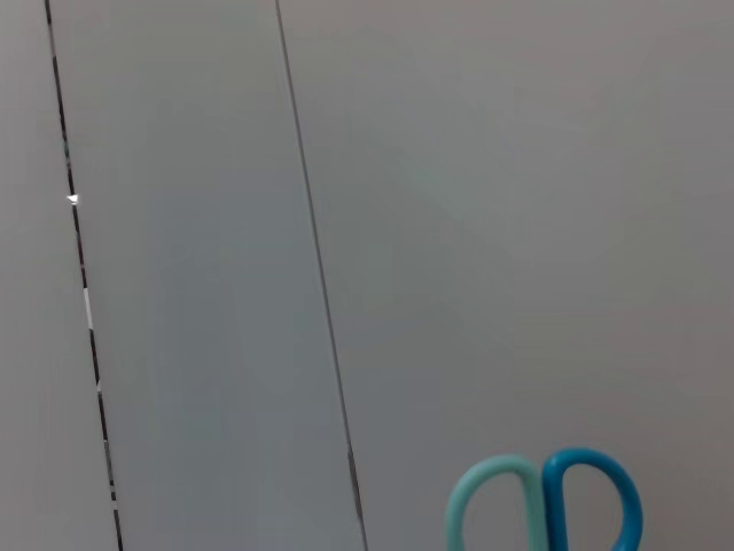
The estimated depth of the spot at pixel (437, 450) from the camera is 45 cm.
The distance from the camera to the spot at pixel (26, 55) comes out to 78 cm.
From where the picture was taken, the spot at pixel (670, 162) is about 34 cm away.
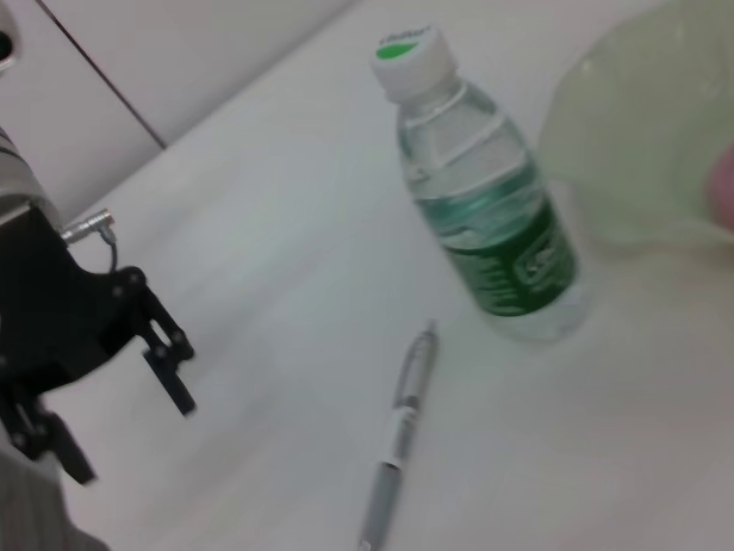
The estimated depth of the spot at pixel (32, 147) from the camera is 76 cm.
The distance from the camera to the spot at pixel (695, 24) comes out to 44 cm.
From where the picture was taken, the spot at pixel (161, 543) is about 42 cm away.
